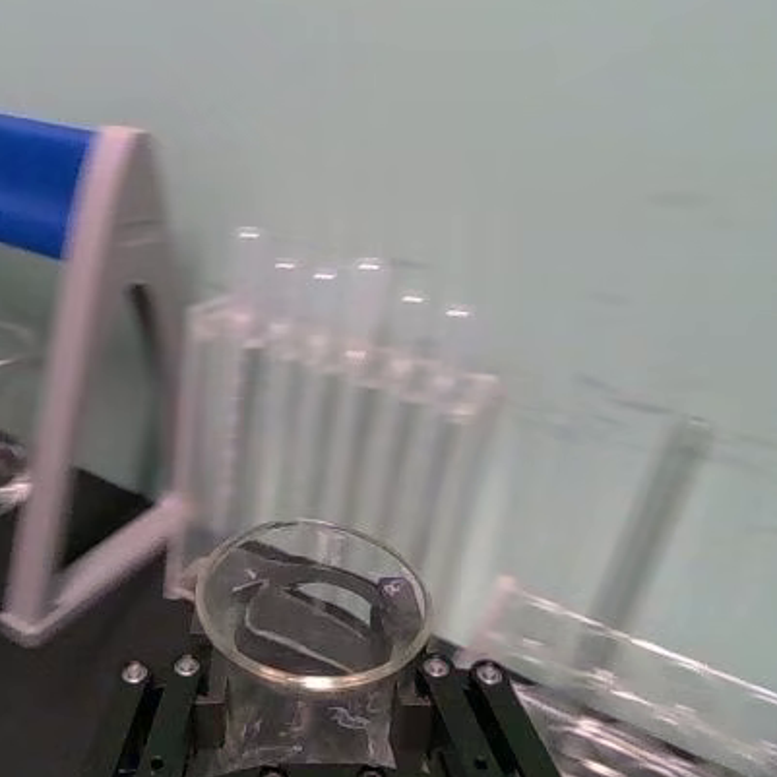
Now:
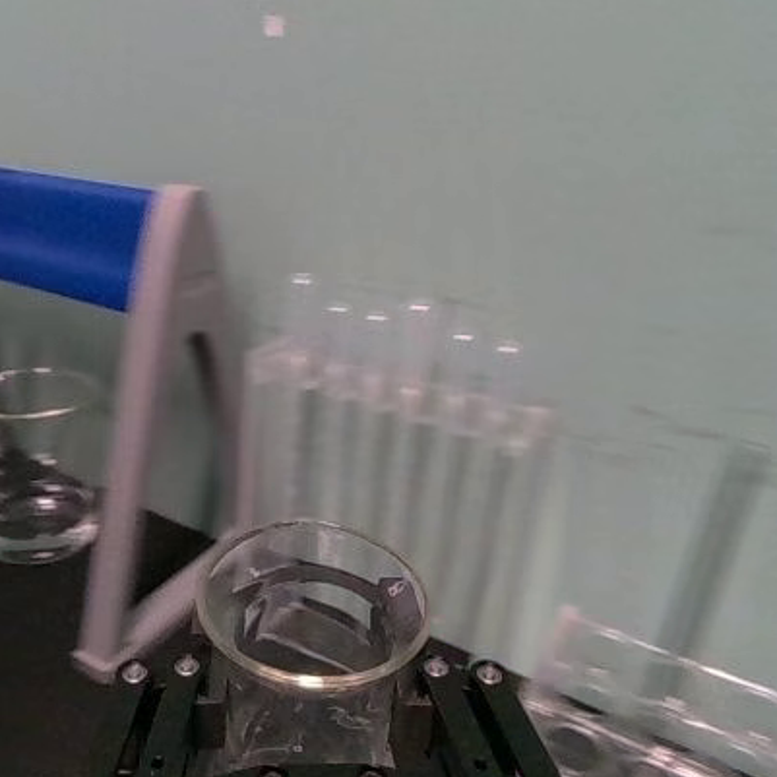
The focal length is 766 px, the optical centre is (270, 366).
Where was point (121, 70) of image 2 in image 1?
[67, 4]
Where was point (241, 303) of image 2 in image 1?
[186, 258]
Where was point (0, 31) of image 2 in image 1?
out of view
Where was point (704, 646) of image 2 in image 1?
[636, 617]
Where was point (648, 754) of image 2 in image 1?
[576, 725]
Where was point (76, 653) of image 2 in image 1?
[0, 616]
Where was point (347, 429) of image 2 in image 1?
[291, 392]
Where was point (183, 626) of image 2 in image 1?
[115, 590]
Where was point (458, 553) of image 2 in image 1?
[398, 521]
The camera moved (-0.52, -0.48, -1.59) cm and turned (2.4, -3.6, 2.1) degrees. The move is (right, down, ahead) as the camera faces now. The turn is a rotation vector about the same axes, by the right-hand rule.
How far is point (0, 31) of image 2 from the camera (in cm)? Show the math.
Match in image 1: out of view, so can't triangulate
Depth ≈ 56.6 cm
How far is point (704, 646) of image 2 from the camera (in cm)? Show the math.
Match in image 1: (636, 617)
Lens distortion: small
Corrected for the turn = (636, 617) rotated by (-2.4, 3.6, -2.1) degrees = (713, 647)
Parallax in x = 713 − 704 = 9 px, too small to triangulate
Depth ≈ 39.2 cm
